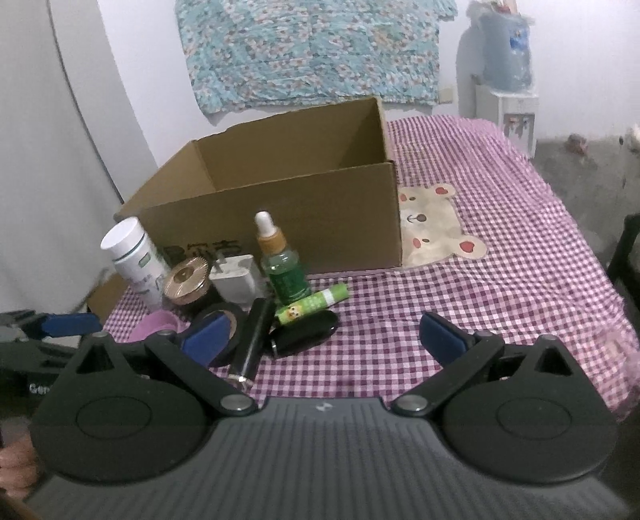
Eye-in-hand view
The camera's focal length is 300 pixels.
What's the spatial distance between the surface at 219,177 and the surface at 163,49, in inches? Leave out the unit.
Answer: 46.8
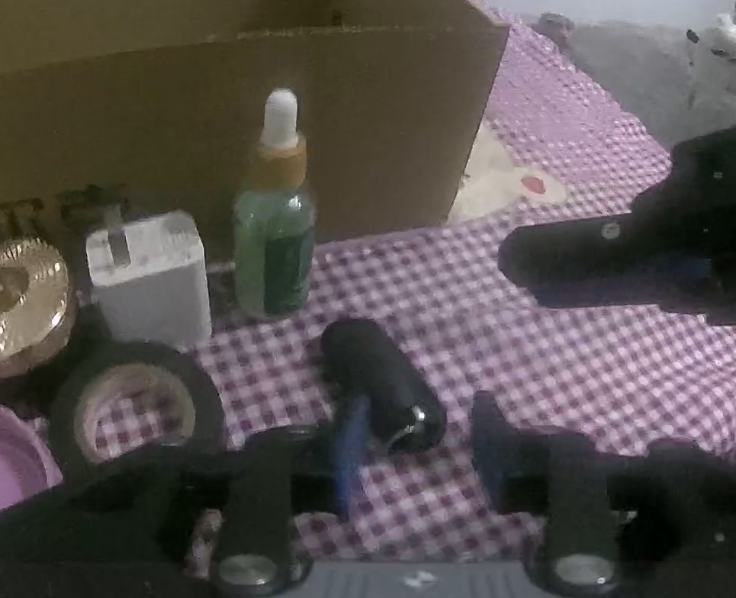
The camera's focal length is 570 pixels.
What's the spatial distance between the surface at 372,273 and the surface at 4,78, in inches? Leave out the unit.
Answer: 7.1
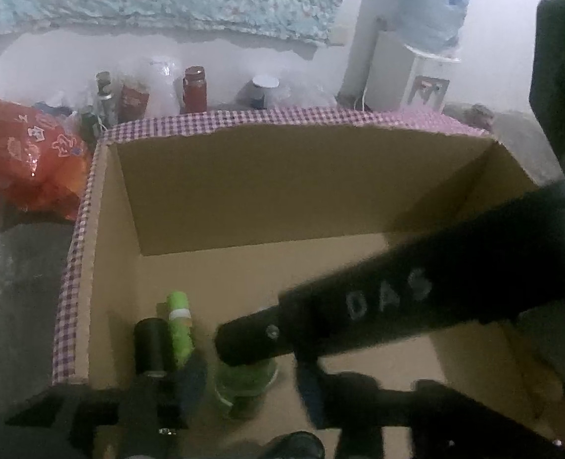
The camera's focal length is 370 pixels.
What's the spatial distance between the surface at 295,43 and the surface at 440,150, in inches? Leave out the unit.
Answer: 47.2
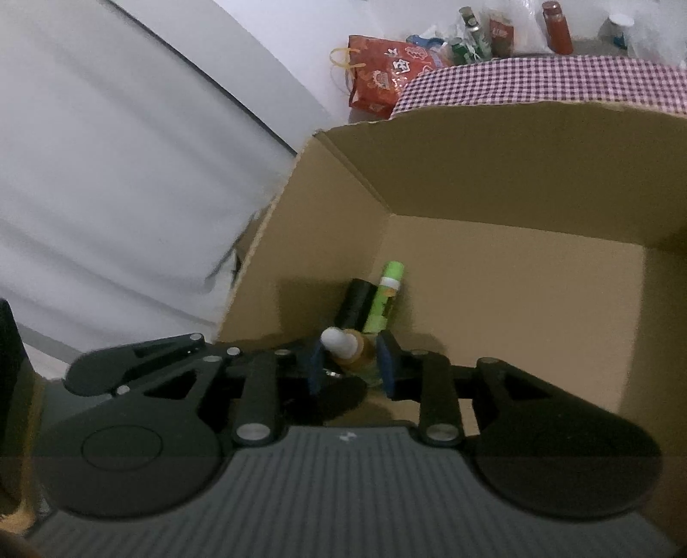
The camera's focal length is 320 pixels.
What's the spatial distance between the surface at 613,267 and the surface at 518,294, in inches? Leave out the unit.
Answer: 3.1
